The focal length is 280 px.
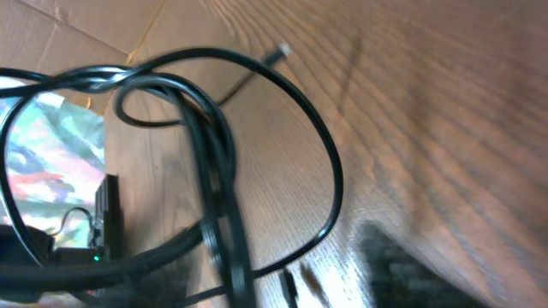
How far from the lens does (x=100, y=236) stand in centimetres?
47.5

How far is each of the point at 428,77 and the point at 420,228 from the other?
0.345 feet

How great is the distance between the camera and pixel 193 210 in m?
0.353

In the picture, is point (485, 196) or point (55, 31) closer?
point (485, 196)

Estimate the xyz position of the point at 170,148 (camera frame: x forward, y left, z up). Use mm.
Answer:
(451, 164, 7)

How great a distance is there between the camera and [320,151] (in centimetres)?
24.3

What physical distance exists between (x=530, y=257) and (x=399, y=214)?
0.065 metres

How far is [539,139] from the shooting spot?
0.481 ft

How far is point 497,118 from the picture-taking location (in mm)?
161

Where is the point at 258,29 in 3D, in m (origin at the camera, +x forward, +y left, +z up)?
(0.371, 0.018, 0.165)

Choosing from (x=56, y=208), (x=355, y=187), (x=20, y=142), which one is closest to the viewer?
(x=355, y=187)

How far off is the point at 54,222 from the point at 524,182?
1.345 meters

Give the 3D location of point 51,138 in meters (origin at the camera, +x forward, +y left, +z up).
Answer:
(0.856, 0.683, 0.046)

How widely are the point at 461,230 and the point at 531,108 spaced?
7.8 cm

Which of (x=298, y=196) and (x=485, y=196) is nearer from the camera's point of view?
(x=485, y=196)

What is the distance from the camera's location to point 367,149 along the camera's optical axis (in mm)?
213

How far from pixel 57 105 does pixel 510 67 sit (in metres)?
1.004

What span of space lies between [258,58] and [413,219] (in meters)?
0.261

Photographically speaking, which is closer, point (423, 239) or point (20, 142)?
point (423, 239)

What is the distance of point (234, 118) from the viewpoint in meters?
0.350

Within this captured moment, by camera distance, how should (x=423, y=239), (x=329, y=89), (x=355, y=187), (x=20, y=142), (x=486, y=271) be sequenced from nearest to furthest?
(x=486, y=271), (x=423, y=239), (x=355, y=187), (x=329, y=89), (x=20, y=142)

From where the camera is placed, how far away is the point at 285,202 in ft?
0.832

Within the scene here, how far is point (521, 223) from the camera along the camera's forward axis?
142 millimetres
